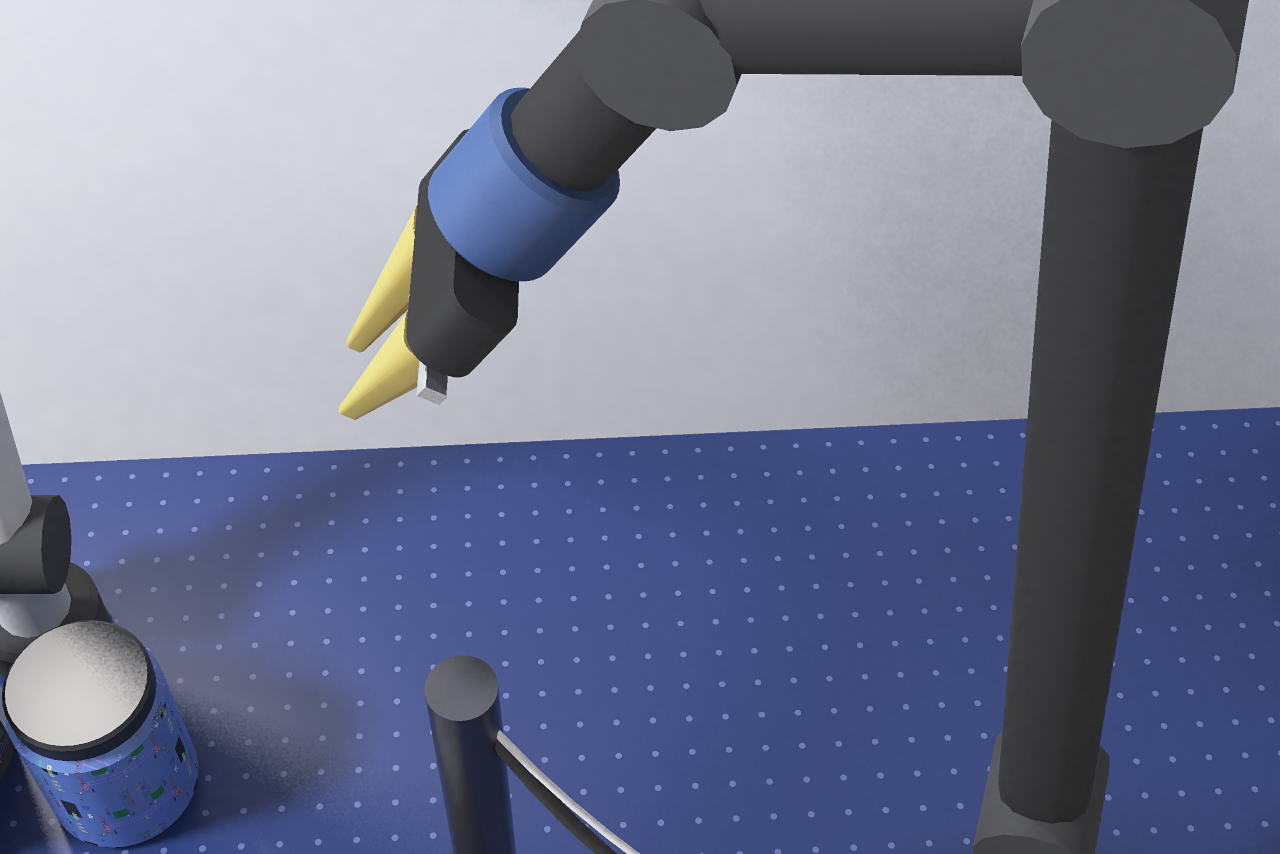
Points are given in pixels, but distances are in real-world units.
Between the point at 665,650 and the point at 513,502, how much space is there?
0.457 ft

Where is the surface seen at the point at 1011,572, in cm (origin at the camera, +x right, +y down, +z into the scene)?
(22.5, 8.8, 109.3)

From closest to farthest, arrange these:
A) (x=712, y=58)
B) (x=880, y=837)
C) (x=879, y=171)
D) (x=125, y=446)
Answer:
1. (x=712, y=58)
2. (x=880, y=837)
3. (x=879, y=171)
4. (x=125, y=446)

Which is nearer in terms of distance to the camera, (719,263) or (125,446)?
(719,263)

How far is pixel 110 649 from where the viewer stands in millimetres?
921

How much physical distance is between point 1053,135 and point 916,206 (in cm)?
95.6

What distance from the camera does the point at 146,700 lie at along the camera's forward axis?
90.7cm

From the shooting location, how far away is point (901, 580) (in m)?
1.088

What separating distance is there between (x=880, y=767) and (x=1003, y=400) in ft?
2.343

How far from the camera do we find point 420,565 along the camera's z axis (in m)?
1.090

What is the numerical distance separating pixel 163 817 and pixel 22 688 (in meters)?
0.116

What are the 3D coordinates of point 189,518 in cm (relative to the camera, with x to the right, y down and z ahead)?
(-27.6, 5.6, 110.8)

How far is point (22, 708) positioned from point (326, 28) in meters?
0.558

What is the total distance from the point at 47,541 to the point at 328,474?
8.22 inches

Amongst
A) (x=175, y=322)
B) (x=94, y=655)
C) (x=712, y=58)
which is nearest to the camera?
(x=712, y=58)

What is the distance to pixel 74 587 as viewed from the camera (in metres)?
1.038

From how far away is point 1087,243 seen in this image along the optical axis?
1.675ft

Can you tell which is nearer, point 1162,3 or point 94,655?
point 1162,3

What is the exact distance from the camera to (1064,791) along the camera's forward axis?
2.507 feet

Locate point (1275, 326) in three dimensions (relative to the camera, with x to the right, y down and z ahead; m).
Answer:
(0.564, -0.089, 1.603)

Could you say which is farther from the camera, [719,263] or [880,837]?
[719,263]

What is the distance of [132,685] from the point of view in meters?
0.909

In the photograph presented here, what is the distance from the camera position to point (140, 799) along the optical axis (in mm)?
944
